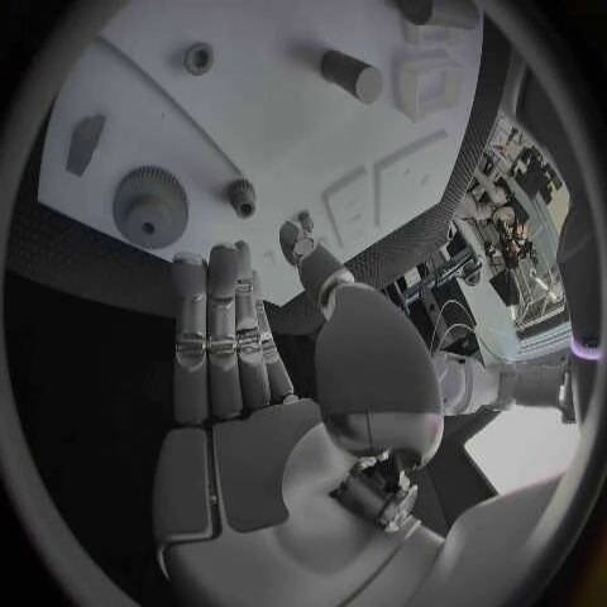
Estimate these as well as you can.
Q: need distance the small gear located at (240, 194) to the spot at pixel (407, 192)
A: About 226 millimeters.
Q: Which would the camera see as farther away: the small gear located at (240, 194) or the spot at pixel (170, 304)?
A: The spot at pixel (170, 304).
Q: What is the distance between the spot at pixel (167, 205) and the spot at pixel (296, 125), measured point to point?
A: About 100 millimeters.
